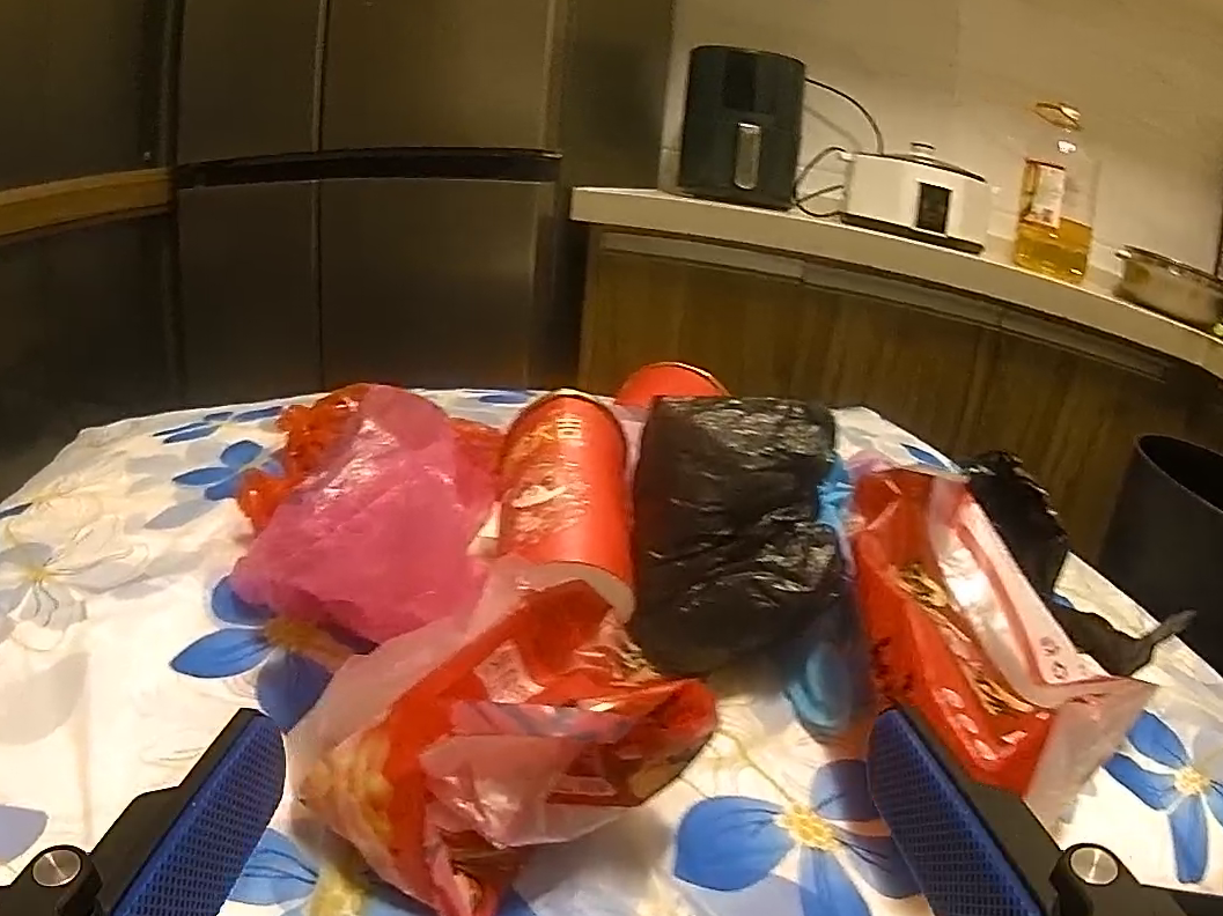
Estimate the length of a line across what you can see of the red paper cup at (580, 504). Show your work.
True size ≈ 5.0 cm
Endpoints: (498, 508), (629, 503)
Apparent size = sqrt((629 - 498)^2 + (508 - 503)^2) = 131 px
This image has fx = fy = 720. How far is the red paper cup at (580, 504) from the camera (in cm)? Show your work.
Distance from the camera = focal length * true size / apparent size = 720 * 5.0 / 131 = 27.5 cm
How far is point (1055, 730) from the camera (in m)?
0.159
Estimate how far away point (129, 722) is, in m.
0.200
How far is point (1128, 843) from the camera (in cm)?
19.6
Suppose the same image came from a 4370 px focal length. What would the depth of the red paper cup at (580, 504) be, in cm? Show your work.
Distance from the camera = focal length * true size / apparent size = 4370 * 5.0 / 131 = 166.8 cm
